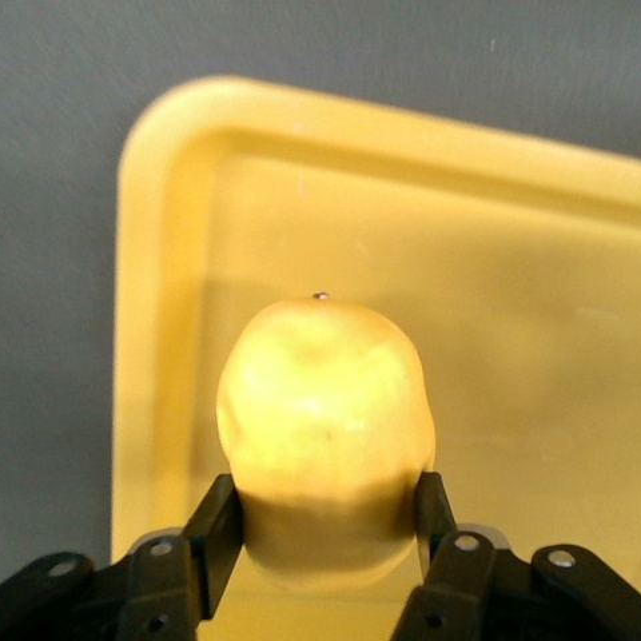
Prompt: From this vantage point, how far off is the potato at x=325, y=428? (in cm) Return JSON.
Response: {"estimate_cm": 12.4}

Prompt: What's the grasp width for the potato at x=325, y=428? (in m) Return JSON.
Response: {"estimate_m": 0.059}

